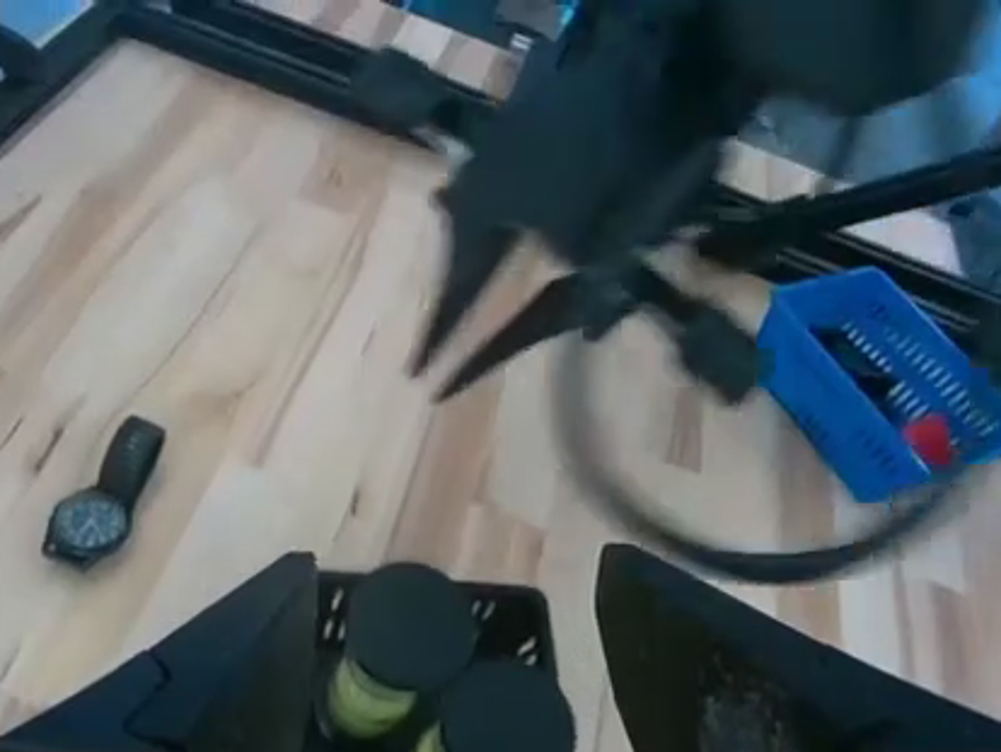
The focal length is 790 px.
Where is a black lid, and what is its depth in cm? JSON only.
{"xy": [407, 608], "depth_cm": 27.6}
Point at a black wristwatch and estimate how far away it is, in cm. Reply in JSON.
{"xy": [90, 516], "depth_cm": 36.0}
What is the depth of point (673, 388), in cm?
51.6
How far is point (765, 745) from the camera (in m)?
0.067
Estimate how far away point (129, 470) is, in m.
0.371
